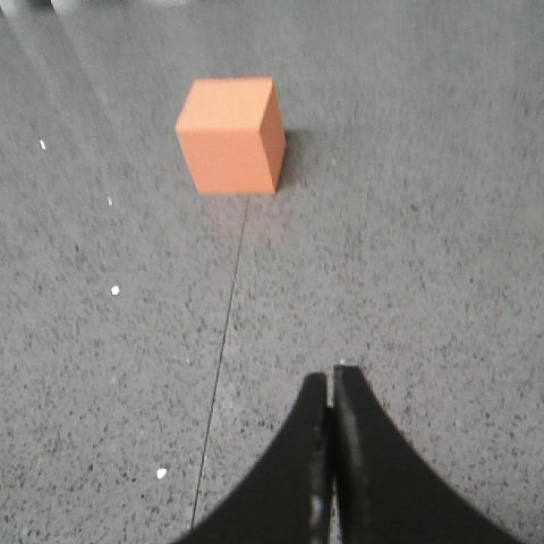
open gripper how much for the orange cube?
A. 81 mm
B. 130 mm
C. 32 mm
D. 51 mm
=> A. 81 mm
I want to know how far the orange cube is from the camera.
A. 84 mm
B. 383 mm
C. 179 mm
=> B. 383 mm
